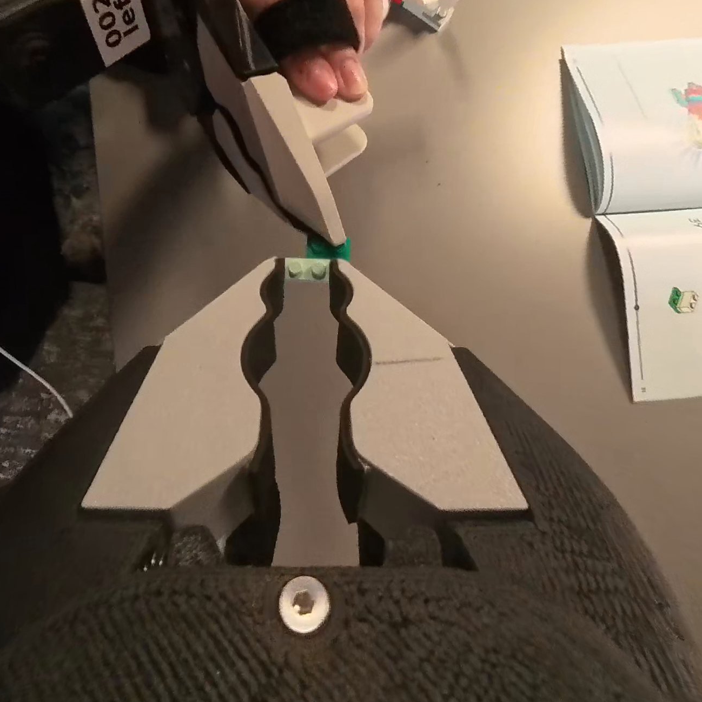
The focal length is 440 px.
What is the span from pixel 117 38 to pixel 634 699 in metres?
0.268

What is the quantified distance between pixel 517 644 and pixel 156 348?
0.079 m

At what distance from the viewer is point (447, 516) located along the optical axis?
6.8 cm

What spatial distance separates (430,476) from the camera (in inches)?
2.88

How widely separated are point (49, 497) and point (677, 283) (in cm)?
33.7

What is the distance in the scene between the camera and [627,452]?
11.53 inches

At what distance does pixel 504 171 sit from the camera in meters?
0.293

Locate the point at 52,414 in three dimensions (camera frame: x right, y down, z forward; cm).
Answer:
(-26.1, 5.2, 36.1)

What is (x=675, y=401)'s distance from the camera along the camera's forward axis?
11.74 inches

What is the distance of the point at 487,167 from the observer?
0.958 ft

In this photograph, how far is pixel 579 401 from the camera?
0.291m

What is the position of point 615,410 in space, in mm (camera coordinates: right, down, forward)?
(160, 32, 293)

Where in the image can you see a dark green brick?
[328, 251]

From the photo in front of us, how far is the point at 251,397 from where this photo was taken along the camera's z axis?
0.083 m

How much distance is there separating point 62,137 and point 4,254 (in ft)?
0.419
